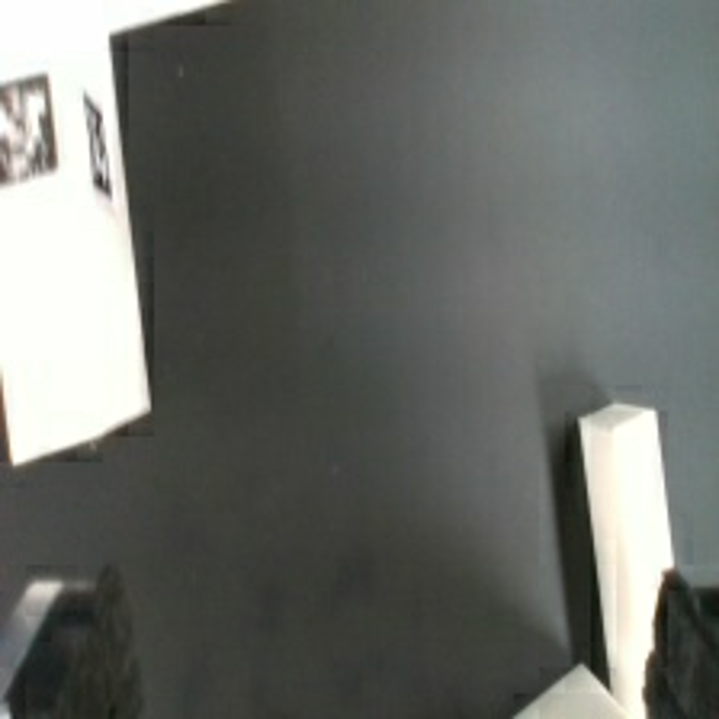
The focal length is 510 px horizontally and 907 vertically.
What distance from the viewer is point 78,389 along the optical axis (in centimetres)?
17.3

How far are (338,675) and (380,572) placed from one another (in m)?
0.03

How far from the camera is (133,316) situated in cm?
22.2

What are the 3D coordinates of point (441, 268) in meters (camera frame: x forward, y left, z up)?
(0.249, -0.038, 0.024)

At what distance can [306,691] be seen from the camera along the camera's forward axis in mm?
240

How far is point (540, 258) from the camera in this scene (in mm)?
255

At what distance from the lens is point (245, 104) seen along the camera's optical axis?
0.24 metres

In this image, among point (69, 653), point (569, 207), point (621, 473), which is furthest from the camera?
point (569, 207)

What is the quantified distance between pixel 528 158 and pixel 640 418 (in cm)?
8.7

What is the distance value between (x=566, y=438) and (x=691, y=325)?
0.08 m

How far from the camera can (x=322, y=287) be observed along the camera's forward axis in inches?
9.49

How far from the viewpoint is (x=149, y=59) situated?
231mm

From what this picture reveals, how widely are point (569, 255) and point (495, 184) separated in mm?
43

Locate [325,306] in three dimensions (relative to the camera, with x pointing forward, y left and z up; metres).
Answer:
(0.241, 0.019, 0.013)

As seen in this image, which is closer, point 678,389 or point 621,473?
point 621,473

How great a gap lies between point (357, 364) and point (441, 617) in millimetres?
81

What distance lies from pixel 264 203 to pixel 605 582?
195 millimetres

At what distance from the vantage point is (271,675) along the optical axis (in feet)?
0.78

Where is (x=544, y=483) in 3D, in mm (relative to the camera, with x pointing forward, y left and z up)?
(255, -90, -37)

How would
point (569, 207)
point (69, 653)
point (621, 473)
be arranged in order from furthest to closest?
point (569, 207) > point (621, 473) > point (69, 653)

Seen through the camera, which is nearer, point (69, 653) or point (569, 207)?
point (69, 653)

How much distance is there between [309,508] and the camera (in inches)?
9.46

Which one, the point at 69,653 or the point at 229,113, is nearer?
the point at 69,653
